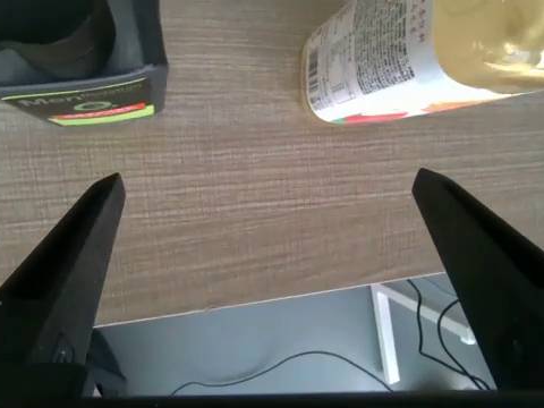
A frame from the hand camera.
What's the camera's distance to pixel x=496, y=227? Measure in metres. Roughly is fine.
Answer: Roughly 0.09 m from the viewpoint.
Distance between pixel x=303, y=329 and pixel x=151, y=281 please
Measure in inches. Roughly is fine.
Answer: Best guess: 37 in.
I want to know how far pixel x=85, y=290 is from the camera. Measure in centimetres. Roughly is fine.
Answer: 8 cm.
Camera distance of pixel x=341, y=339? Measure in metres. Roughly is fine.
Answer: About 1.13 m from the camera.
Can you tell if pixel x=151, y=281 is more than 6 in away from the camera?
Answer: Yes
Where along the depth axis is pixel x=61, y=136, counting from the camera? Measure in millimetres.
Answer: Close to 203 mm.
